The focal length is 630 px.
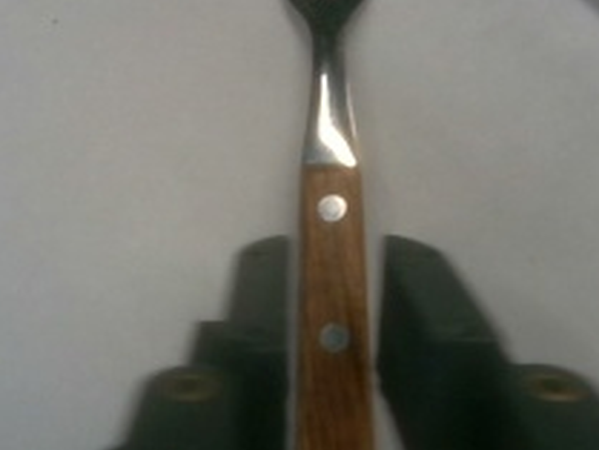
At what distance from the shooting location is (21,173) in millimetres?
149

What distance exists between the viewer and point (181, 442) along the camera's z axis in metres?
0.06

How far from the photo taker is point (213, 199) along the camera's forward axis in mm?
146

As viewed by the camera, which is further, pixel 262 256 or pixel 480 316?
pixel 262 256

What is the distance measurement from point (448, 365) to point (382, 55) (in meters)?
0.10

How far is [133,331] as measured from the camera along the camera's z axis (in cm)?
13.6

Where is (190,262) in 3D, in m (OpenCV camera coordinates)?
(-0.025, 0.009, 0.141)

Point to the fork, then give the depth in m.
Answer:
[333, 256], 0.111 m

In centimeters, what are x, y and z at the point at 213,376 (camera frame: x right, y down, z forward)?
(-1.0, 1.7, 7.0)

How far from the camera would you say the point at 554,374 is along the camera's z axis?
71 mm

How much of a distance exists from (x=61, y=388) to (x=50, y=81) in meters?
0.08

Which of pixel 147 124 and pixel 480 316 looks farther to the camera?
pixel 147 124

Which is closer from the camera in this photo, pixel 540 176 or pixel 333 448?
pixel 333 448

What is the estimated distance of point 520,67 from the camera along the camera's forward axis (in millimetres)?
156

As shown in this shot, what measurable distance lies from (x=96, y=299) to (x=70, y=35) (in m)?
0.07

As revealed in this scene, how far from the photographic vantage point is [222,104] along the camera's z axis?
0.15 m

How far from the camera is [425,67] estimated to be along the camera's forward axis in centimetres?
15.7

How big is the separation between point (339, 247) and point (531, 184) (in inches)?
2.33
